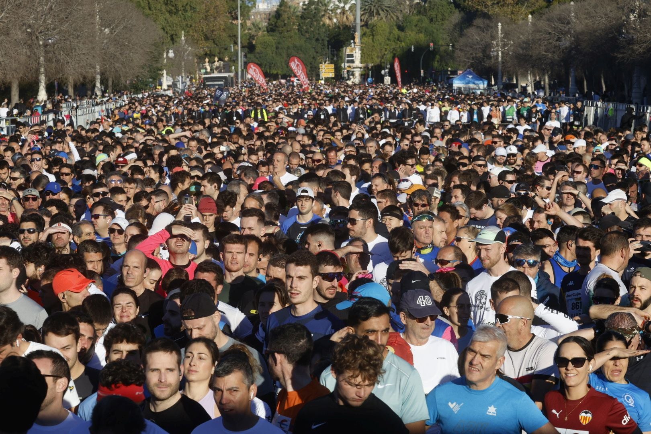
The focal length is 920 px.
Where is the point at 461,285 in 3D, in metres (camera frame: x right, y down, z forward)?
(1.05, 0.53, 7.09)

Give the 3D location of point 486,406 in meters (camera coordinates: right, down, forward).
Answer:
(0.84, 0.99, 4.81)

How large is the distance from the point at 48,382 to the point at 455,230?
5.14 m

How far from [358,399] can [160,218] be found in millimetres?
5358

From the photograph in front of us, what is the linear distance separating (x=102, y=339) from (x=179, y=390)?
1.22 m

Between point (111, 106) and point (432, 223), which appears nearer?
point (432, 223)

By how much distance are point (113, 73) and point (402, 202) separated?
163 feet

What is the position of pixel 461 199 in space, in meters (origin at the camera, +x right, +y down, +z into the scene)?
(1.55, -0.19, 10.48)

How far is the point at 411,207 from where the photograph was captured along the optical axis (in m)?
9.97

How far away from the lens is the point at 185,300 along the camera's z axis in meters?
5.98

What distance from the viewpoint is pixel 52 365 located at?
4820 millimetres

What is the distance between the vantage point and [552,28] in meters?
59.5

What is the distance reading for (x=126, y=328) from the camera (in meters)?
5.74

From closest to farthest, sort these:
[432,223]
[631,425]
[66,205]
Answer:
[631,425]
[432,223]
[66,205]

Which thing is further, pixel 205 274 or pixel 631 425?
pixel 205 274

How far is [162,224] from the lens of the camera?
9.23 metres

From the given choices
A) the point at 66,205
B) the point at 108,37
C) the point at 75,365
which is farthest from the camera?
the point at 108,37

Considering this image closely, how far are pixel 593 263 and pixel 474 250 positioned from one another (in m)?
1.01

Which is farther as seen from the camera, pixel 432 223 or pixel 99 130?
pixel 99 130

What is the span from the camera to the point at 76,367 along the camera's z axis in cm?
576

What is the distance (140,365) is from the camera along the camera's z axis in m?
5.59

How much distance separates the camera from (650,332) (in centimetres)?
591

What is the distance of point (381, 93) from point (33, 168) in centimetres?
4590
